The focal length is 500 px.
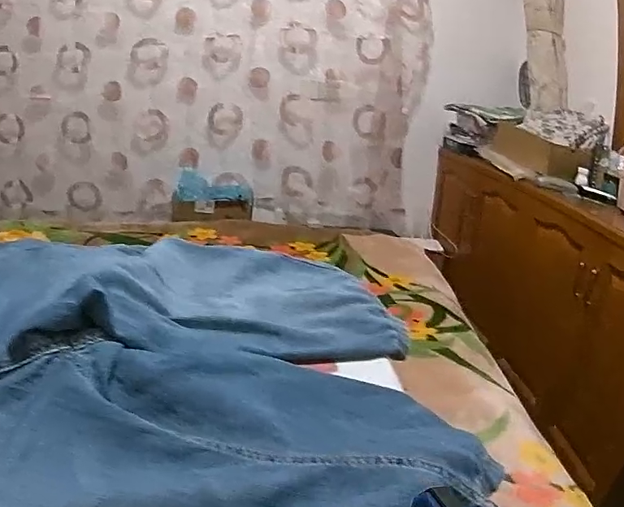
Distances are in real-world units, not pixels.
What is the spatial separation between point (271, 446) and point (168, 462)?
6.3 centimetres

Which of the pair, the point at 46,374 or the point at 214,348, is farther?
the point at 214,348

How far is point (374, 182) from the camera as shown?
7.283 ft

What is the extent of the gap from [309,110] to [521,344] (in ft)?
4.06

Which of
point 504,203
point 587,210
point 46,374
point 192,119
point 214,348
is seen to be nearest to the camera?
point 46,374

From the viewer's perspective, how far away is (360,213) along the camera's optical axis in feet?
7.31

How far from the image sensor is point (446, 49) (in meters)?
2.10

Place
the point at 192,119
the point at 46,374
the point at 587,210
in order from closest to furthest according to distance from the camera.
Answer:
the point at 46,374 → the point at 587,210 → the point at 192,119

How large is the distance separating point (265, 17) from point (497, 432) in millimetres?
1807

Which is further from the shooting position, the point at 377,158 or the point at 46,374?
the point at 377,158

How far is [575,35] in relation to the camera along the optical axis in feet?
5.70

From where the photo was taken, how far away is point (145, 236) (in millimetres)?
1415

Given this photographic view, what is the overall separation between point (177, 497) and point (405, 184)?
2.14 meters

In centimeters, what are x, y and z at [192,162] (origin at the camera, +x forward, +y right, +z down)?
(209.8, -49.5, -39.9)

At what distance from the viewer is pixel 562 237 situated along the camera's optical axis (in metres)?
1.38

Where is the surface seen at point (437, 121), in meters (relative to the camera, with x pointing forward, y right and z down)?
(2.198, 0.582, -0.605)

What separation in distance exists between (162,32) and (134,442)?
199.8 centimetres

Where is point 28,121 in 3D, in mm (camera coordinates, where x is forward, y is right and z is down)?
(1899, -1178, -627)

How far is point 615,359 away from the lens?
43.88 inches

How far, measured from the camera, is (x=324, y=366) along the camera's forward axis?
38.9 centimetres

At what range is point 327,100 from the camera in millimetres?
2086

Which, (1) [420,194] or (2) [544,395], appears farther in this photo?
(1) [420,194]

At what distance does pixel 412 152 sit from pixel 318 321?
6.263ft
